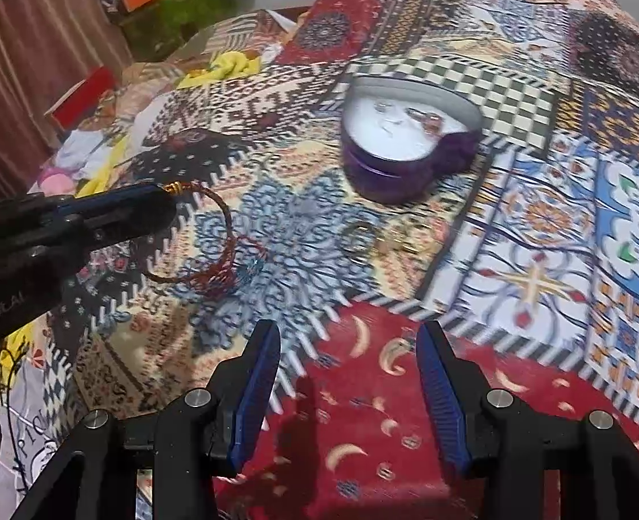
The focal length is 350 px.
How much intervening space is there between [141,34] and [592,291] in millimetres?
1936

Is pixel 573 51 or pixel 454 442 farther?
pixel 573 51

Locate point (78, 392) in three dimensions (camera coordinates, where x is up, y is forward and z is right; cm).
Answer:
(-8.4, 17.4, -15.3)

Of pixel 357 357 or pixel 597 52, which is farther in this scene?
pixel 597 52

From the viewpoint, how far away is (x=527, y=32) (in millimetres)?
456

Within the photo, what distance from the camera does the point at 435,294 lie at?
0.16 meters

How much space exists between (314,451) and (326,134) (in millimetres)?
239

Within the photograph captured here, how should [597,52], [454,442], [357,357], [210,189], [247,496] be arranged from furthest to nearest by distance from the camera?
[597,52]
[210,189]
[357,357]
[247,496]
[454,442]

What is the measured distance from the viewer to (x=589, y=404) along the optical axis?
0.10m

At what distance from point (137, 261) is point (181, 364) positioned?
10.3 cm

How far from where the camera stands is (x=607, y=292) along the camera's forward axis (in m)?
0.14

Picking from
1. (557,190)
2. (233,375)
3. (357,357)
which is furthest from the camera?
(557,190)

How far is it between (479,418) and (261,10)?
121.5cm

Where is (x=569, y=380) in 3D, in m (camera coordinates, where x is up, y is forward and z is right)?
(-0.051, 0.112, 0.100)

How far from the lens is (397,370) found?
143mm

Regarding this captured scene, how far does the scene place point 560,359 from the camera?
0.388 ft

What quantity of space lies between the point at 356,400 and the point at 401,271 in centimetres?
7.1

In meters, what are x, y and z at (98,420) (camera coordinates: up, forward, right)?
(-0.039, 0.067, -0.054)

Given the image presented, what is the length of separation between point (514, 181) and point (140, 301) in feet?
0.87

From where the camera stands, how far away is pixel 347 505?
107mm

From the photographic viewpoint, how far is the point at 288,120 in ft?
1.04

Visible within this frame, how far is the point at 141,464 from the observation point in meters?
0.07

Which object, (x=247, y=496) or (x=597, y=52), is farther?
(x=597, y=52)
